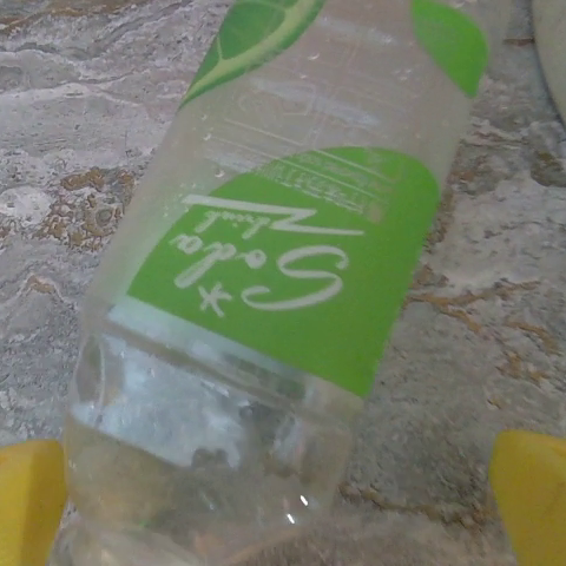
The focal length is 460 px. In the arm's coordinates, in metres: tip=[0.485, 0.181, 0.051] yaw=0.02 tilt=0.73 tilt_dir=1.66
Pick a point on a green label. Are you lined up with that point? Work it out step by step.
Green label: at (283, 260)
Where the gripper would land, going straight down: (277, 457)
Gap right in the image ≈ 0.004 m
Gap up in the image ≈ 0.032 m
Image right, in the arm's axes = (cos(yaw), sin(yaw)) = (cos(0.02), sin(0.02)) = (1.000, 0.020)
Image up, in the arm's axes = (-sin(yaw), cos(yaw)) = (-0.020, 1.000)
Move = gap right × image right + gap up × image up = 0.004 × (1.000, 0.020) + 0.032 × (-0.020, 1.000) = (0.003, 0.032) m
New position = tip + move = (0.485, 0.181) + (0.003, 0.032) = (0.488, 0.213) m
Distance to move = √(0.003² + 0.032²) = 0.032 m
Lined up (within 0.02 m)? 0.032 ≥ 0.02, so no
